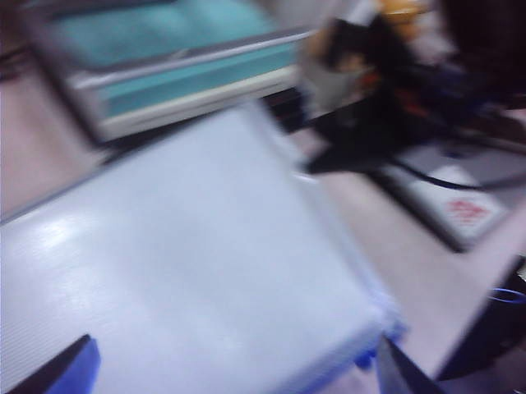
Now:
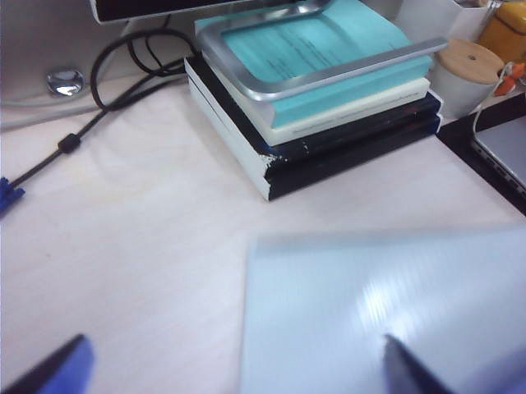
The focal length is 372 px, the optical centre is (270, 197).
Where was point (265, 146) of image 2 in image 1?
[101, 138]
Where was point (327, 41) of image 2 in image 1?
[178, 27]
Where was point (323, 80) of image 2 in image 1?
[164, 63]
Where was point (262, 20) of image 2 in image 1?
[103, 4]
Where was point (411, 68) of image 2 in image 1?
[269, 57]
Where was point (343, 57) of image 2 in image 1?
[193, 43]
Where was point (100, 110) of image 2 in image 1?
out of view
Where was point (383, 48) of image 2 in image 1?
[240, 37]
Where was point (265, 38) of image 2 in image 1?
[103, 22]
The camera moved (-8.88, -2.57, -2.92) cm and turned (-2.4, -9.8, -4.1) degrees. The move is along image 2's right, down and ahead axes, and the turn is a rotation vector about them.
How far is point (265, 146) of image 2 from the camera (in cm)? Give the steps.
Match in image 1: (101, 138)
Lens distortion: small
With the camera's turn undone = (101, 138) rotated by (2.4, 9.8, 4.1) degrees = (177, 117)
Parallax in x = 177 - 265 = -88 px
Pixels from centre = 177 - 270 = -93 px
Depth = (focal length * move right - pixels from centre * move ahead) / parallax = (372 * (-8.88) - (-93) * (-2.92)) / (-88) = (-3303.36 - 271.56) / (-88) = -3574.92 / (-88) = 40.6 cm
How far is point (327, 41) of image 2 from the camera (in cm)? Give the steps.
Match in image 1: (178, 27)
Lens distortion: small
With the camera's turn undone = (178, 27) rotated by (2.4, 9.8, 4.1) degrees = (255, 8)
Parallax in x = 255 - 327 = -72 px
Pixels from centre = 255 - 270 = -15 px
Depth = (focal length * move right - pixels from centre * move ahead) / parallax = (372 * (-8.88) - (-15) * (-2.92)) / (-72) = (-3303.36 - 43.8) / (-72) = -3347.16 / (-72) = 46.5 cm
